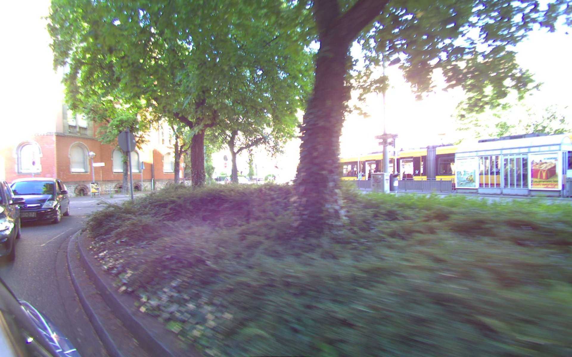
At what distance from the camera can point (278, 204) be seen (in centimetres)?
698

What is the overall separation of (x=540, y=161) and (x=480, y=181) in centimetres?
312

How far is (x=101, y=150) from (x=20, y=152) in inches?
239

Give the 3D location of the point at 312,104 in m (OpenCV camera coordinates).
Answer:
(0.46, -1.08, 4.52)

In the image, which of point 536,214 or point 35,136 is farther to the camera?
point 35,136

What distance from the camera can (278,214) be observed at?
6.42 metres

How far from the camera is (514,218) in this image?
370 cm

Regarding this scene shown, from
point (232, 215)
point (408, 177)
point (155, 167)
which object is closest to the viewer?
point (232, 215)

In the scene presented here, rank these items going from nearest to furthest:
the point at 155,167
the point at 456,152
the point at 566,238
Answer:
the point at 566,238
the point at 456,152
the point at 155,167

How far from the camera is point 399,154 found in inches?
611

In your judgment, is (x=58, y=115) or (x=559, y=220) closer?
(x=559, y=220)

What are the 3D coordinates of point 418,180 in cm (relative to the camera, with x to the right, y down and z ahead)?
(1087, 22, 2367)

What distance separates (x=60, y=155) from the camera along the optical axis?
25.0m

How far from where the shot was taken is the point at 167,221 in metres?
6.20

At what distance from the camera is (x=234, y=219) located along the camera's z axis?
614 cm

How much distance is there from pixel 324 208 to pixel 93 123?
30.5 m

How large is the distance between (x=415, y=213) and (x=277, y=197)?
9.77 feet

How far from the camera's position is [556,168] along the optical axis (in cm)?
1447

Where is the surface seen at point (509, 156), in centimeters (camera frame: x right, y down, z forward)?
(1250, -109, 1628)

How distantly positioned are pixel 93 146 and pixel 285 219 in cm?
2840

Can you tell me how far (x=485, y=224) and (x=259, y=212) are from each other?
3.78 meters

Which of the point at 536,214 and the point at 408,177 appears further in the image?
the point at 408,177

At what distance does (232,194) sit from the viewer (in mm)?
6737
